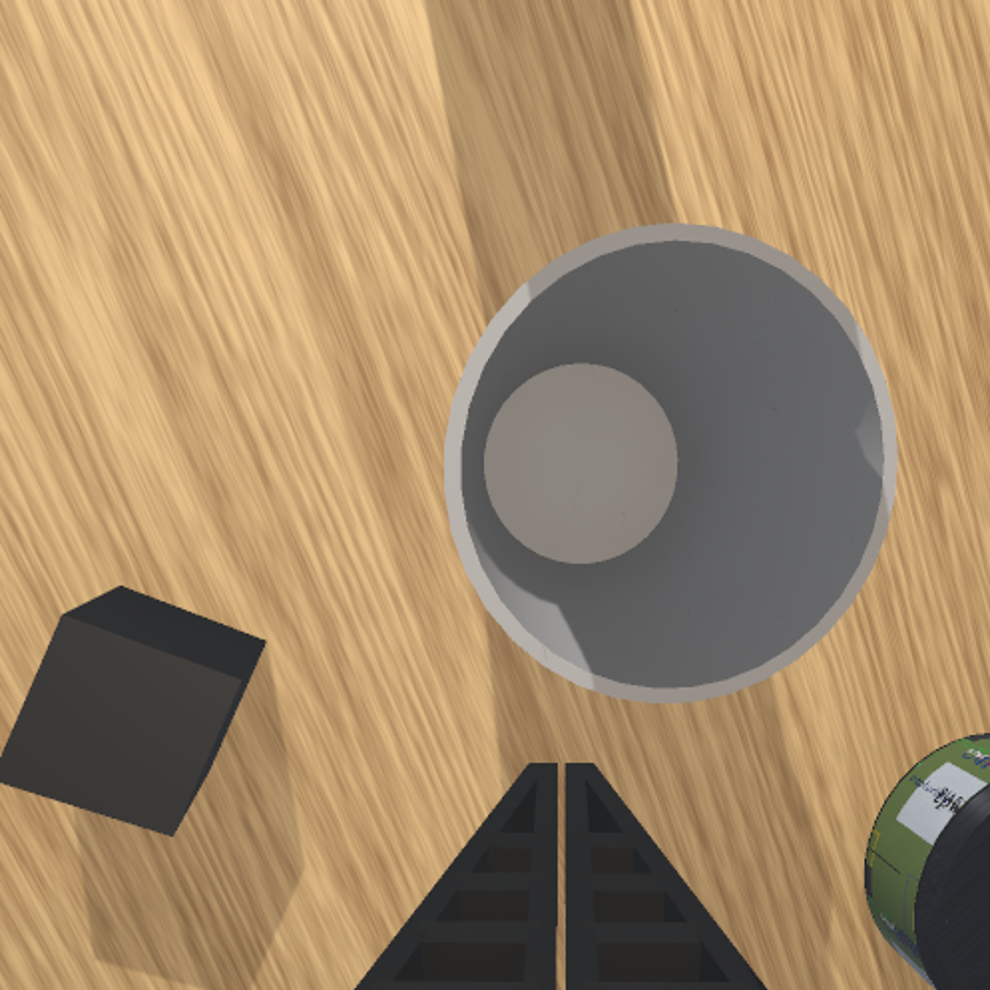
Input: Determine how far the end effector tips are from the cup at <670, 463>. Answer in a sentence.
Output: The fingertips are 13.1 cm from the cup at <670, 463>.
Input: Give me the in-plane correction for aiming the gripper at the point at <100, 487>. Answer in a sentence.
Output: Adjust 11.9 cm to the left and 2.5 cm up.
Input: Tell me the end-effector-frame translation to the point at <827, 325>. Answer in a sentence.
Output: Go 5.1 cm to the right, 6.6 cm up and 5.5 cm forward.
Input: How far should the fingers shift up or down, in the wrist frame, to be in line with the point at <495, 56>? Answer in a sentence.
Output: Shift 13.3 cm up to line up.
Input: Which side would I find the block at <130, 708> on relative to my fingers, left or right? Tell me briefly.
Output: Left, judging by the image.
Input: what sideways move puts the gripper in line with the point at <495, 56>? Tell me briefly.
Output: About 1.8 cm to the left.
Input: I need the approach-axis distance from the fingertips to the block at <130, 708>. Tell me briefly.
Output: Roughly 5.3 cm ahead of the tips.
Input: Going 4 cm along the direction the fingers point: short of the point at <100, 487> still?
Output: yes
